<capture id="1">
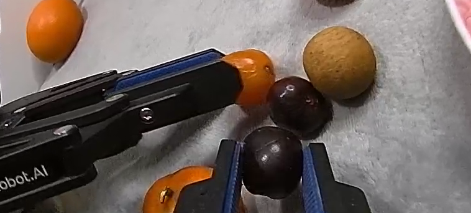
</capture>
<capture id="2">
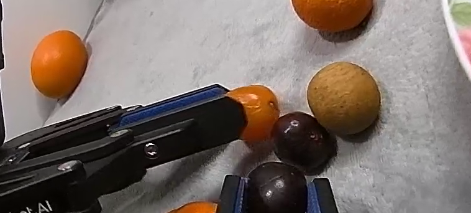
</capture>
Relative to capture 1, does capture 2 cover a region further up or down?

up

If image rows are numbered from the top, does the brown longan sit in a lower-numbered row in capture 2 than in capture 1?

no

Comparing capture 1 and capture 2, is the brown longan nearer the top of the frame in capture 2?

no

